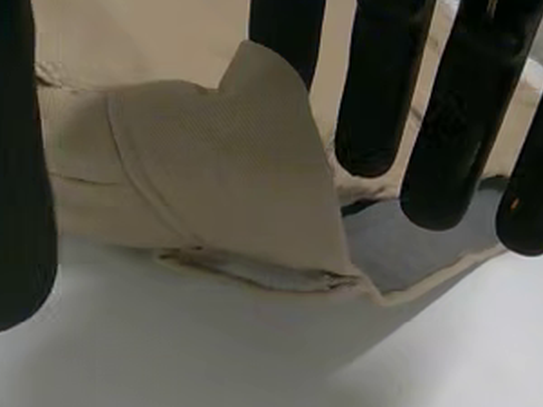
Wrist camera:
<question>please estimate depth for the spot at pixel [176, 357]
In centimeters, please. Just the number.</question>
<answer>18.0</answer>
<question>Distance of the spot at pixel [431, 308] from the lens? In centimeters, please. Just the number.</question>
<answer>25.3</answer>
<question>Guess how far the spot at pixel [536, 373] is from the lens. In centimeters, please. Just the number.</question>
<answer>25.0</answer>
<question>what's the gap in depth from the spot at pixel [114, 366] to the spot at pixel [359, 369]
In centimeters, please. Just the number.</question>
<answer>3.9</answer>
